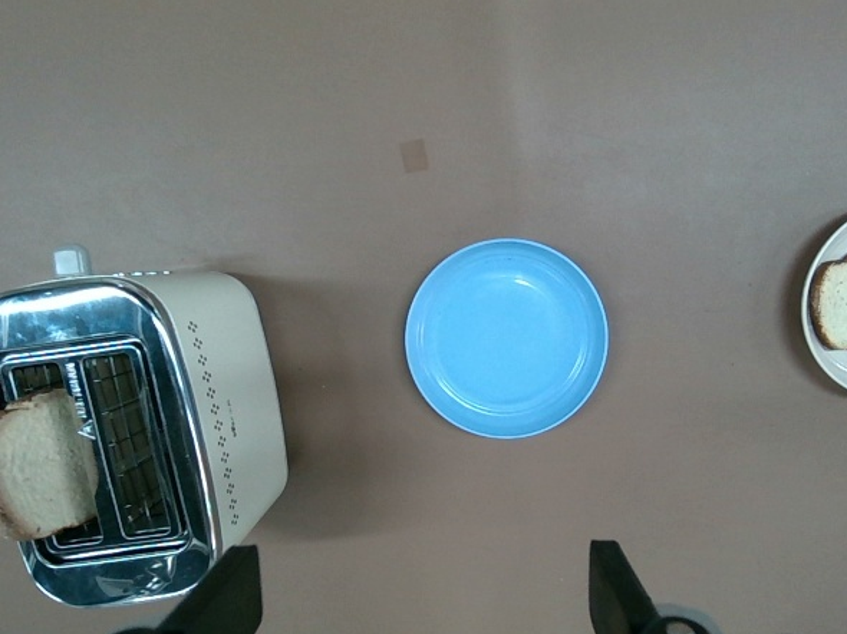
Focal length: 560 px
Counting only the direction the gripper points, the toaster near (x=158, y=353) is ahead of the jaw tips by 9in.
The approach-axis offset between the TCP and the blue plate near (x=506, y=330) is 16in.
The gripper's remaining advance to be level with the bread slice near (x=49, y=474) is 9in.
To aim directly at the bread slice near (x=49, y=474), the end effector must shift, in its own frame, down.
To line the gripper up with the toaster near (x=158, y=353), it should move 8in to the left and 1in up.
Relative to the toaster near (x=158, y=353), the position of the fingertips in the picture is lower.
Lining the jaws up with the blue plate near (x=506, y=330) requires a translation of 2in to the right and 2in up.
